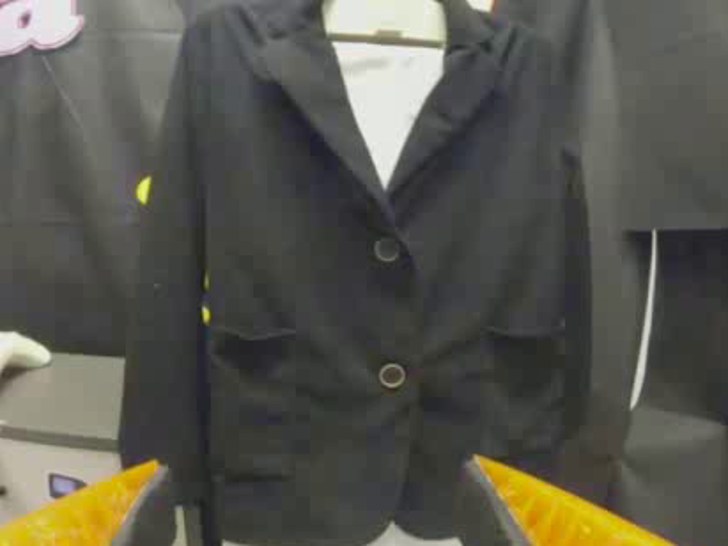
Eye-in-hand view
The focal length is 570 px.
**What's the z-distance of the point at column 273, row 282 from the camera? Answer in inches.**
19.7 inches

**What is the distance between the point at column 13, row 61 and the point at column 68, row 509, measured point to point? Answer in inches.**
42.5 inches

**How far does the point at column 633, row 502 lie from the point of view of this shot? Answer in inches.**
38.1 inches

